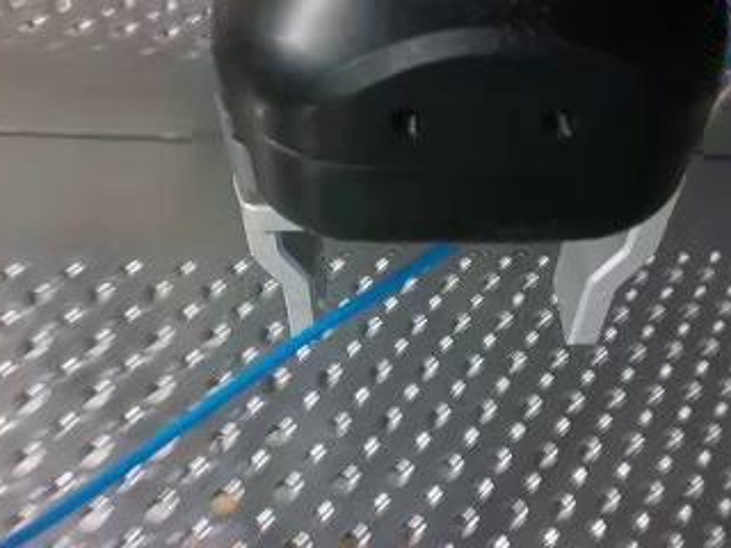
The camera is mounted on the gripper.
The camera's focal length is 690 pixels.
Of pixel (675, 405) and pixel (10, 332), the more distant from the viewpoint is pixel (675, 405).
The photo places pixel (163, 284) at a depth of 26.7 centimetres.
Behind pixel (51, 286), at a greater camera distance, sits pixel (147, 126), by 5.4 centimetres.
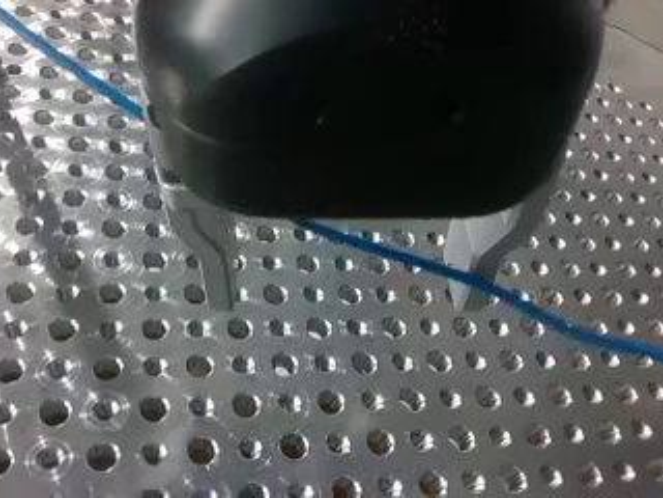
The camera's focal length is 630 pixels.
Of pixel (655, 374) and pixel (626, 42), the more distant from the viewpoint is pixel (626, 42).
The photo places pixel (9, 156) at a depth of 23.5 centimetres.
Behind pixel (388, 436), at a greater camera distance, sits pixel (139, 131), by 5.4 centimetres.
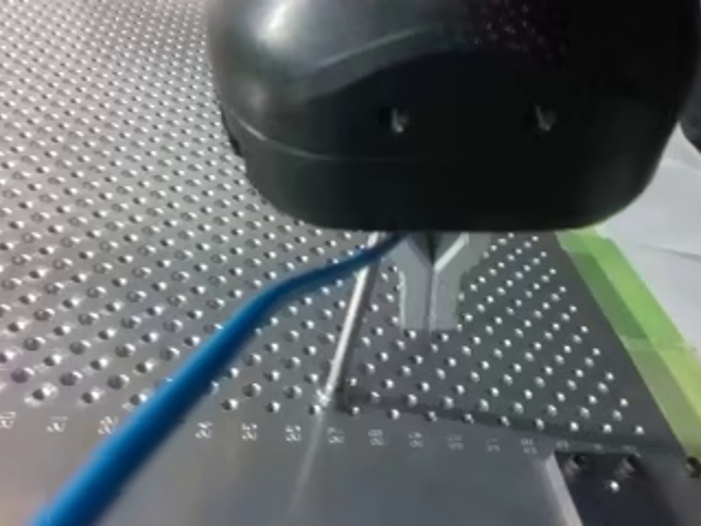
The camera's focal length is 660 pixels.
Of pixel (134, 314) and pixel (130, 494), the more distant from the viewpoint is pixel (134, 314).
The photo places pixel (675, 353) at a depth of 42.1 centimetres.
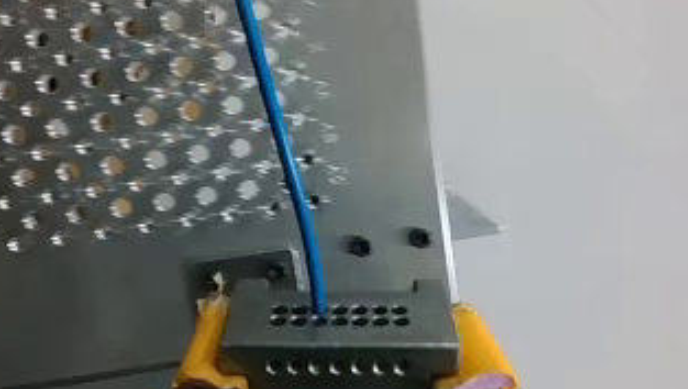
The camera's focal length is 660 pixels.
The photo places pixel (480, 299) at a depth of 36.3 centimetres.
